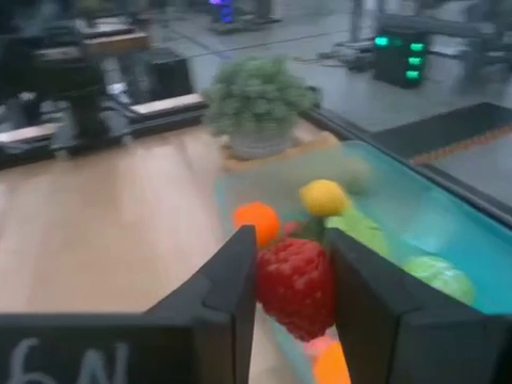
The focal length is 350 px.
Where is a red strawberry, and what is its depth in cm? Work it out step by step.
Position in the image: (294, 283)
Edges: (295, 238), (295, 336)
Size in the image = 336 − 238 = 98 px
Real size ≈ 2.7 cm
Distance from the camera = focal length × real size / size in the image = 350 × 2.7 / 98 = 9.6 cm
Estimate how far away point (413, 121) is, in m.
2.808
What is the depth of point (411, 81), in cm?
351.8
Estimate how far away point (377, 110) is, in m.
3.075
